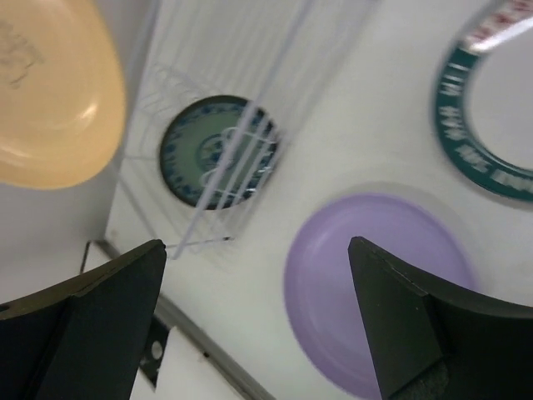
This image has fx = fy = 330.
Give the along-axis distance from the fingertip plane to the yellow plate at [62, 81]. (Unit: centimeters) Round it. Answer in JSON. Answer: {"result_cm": 14}
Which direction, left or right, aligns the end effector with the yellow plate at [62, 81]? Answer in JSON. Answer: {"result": "left"}
